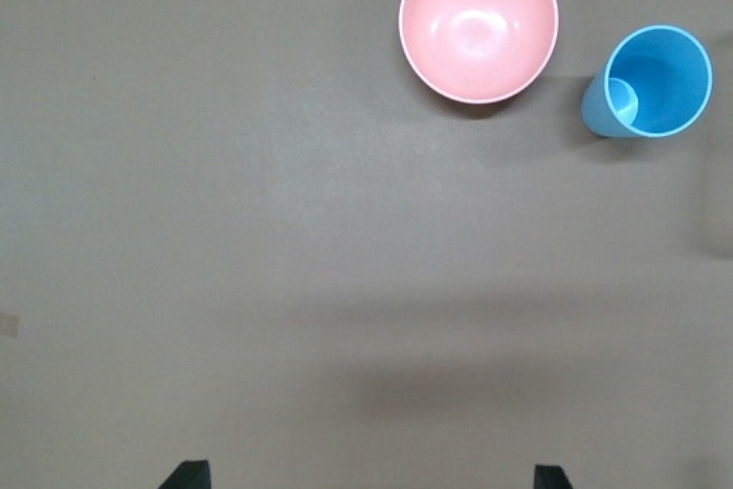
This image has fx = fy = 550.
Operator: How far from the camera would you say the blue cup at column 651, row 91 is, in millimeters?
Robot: 487
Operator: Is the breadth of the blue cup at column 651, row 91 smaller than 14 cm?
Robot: yes
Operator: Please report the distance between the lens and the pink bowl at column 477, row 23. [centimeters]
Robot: 49.9
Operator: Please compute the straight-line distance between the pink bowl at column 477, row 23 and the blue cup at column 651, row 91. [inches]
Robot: 6.6
